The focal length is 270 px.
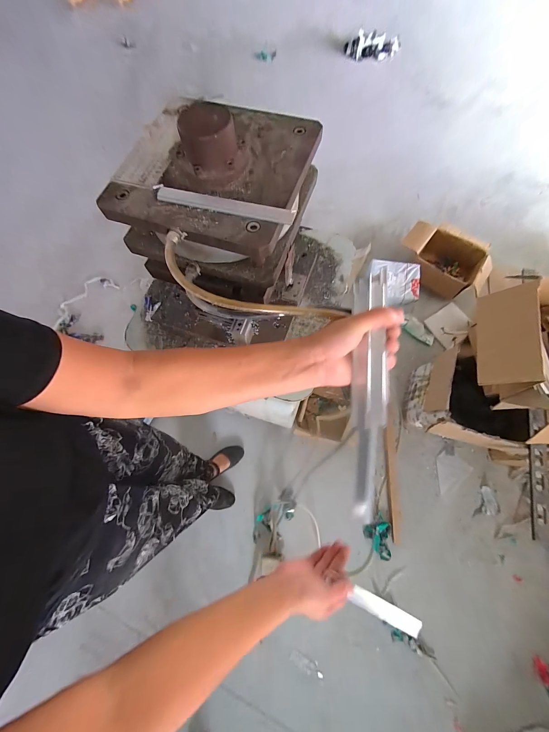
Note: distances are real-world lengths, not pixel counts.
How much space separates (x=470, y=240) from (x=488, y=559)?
1516 mm

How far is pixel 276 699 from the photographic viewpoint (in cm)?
102.8

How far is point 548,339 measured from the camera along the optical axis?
0.82m

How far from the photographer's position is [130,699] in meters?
0.27

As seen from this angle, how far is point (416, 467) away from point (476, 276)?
1000 mm

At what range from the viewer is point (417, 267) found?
135.2 cm

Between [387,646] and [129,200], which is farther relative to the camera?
[387,646]

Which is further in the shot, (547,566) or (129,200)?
(547,566)

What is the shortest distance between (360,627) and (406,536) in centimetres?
39.8

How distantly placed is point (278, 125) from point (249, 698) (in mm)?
1737

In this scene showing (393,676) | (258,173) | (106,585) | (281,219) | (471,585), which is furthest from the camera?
(471,585)

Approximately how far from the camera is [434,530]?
1196mm

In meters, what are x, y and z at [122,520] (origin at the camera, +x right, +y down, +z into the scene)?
(-0.260, 0.265, 0.460)

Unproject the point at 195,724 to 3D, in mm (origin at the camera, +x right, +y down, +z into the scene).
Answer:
(-294, 1343, 1005)

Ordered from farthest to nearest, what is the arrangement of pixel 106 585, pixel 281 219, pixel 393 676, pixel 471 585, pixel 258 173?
pixel 471 585, pixel 393 676, pixel 106 585, pixel 258 173, pixel 281 219

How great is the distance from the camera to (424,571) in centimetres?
114.7

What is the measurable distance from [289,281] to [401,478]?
1145 mm

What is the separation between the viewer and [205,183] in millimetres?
325

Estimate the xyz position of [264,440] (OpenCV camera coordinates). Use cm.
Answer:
(-5.1, 37.2, 134.6)

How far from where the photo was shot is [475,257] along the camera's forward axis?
4.749 ft

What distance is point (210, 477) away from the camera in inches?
45.73

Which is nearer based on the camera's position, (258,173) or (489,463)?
(258,173)

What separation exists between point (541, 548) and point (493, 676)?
1.713 feet
